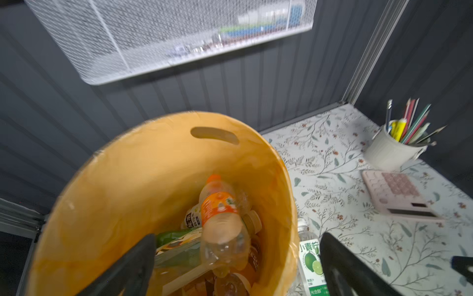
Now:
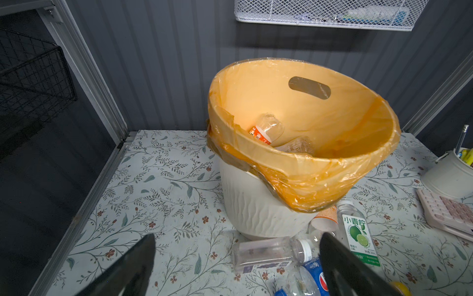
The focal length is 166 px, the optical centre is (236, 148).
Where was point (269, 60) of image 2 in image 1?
[150, 122]
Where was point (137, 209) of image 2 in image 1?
out of view
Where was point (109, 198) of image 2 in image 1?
out of view
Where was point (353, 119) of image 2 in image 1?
[267, 174]
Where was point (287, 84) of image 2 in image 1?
[191, 135]
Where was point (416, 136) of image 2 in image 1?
[354, 105]
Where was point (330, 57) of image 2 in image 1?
[246, 61]
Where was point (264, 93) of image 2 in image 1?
[168, 154]
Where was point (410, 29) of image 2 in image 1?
[311, 25]
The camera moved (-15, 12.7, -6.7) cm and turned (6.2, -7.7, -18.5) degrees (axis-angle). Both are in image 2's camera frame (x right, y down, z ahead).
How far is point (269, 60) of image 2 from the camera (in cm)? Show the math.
Match in image 1: (150, 122)
Lens distortion: small, but non-square pixels can throw off triangulation
Depth by eye ≈ 33.9 cm
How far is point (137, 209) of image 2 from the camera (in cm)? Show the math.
Match in image 1: out of view, so can't triangulate
Depth by eye ≈ 42.7 cm
